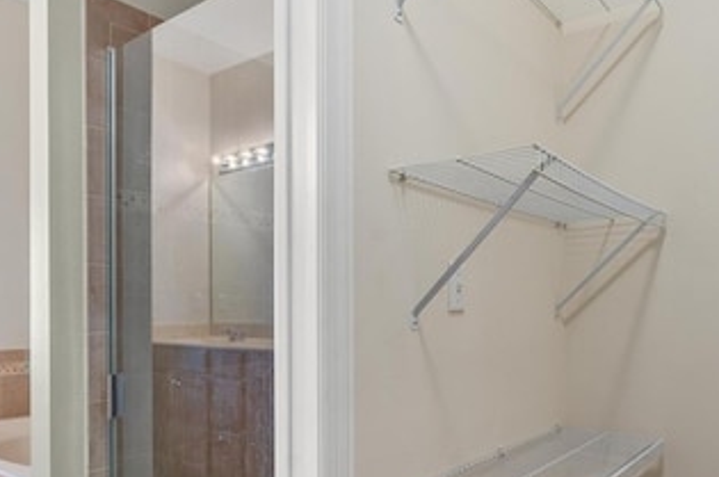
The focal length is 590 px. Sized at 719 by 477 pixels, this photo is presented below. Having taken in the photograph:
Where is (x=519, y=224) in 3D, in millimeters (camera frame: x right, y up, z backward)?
(432, 30, -1600)

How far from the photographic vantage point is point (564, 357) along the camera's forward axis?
72.1 inches

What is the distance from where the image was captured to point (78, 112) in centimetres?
165

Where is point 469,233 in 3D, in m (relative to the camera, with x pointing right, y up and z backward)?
(0.26, 0.00, -1.38)

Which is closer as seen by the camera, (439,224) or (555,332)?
(439,224)

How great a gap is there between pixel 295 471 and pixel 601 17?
63.7 inches

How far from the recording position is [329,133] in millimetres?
1043

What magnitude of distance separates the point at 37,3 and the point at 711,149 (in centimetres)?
185

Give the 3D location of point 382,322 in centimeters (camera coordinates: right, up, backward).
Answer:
(4, -17, -112)

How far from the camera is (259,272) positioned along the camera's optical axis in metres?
1.36

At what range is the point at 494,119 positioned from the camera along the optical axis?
152 centimetres

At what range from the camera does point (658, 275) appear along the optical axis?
1.71 metres

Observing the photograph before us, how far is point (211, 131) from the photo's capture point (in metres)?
1.53

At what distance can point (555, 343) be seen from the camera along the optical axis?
179cm

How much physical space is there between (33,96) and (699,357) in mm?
1965

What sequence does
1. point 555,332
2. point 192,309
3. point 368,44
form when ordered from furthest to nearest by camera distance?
1. point 555,332
2. point 192,309
3. point 368,44

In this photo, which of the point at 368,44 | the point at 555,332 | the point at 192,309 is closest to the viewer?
the point at 368,44

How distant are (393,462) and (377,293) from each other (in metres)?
0.34

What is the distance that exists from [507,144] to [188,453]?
1.15 metres

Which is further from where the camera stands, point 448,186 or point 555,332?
point 555,332

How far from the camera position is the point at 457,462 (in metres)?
1.31

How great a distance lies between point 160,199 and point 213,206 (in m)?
0.19
